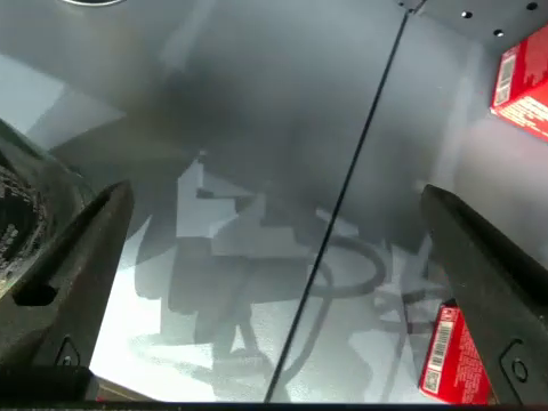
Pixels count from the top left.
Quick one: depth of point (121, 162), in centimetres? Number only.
20.7

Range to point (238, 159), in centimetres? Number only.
22.9

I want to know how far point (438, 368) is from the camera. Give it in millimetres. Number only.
203

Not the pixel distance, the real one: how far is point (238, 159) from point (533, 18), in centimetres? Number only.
21.9

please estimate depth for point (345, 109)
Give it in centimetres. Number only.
25.7

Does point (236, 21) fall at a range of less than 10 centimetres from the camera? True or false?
false

